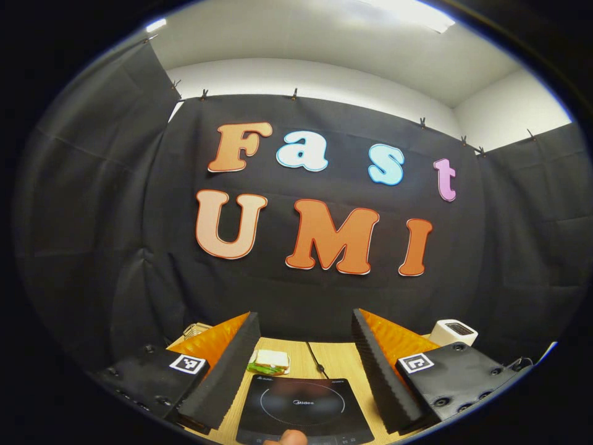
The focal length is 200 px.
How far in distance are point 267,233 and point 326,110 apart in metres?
0.830

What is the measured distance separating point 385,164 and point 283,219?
1.917 feet

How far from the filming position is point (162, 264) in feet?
2.390

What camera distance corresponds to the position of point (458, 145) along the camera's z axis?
0.929 m

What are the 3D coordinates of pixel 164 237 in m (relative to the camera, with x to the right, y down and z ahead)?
(-0.603, 0.076, 0.749)

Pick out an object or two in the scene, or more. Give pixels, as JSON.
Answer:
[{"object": "half-cropped cooktop", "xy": [301, 407]}]

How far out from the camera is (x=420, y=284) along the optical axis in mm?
766

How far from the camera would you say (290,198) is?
793mm

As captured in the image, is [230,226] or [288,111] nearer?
[230,226]

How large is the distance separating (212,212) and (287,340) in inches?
28.60

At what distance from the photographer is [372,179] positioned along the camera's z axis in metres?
0.837

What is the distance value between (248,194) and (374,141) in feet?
2.310

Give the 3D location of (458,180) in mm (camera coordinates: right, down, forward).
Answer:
(975, -291, 865)

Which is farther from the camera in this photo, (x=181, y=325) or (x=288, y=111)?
(x=288, y=111)

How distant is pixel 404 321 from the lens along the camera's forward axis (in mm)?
762

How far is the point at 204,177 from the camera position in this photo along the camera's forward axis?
0.802 metres

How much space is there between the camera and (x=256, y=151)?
2.739 ft
